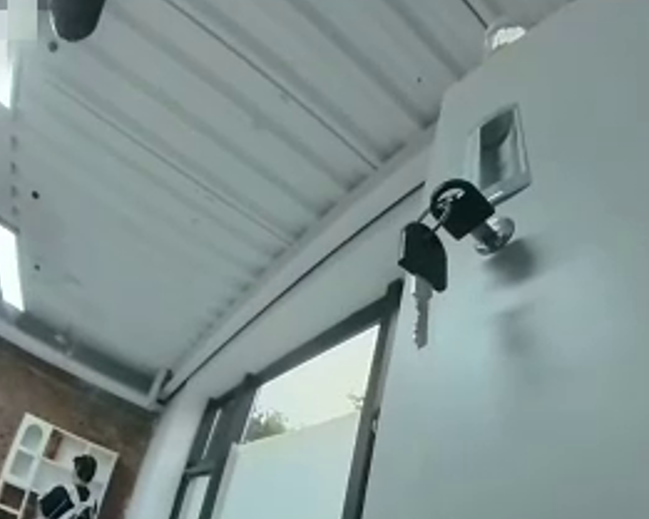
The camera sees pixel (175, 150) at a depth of 1.95 meters.
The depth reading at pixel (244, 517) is 1.81 meters.
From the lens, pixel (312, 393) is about 1.98 meters away.
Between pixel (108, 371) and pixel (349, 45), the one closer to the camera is pixel (349, 45).
